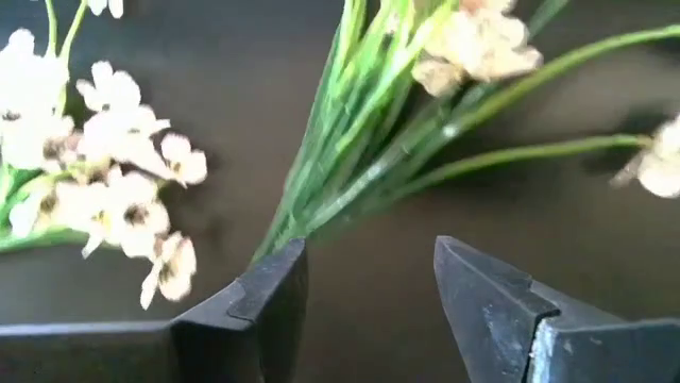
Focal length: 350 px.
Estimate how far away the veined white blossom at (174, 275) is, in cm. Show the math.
Real size ≈ 2.0 cm
Opposite edges: (152, 267), (190, 281)
Apparent size = √((190 − 152)² + (281 − 267)²) = 40 px
Distance = focal length × real size ÷ apparent size = 350 × 2.0 ÷ 40 = 17.5 cm
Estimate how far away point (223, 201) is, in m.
0.182
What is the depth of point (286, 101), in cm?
15.8
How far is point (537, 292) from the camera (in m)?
0.069
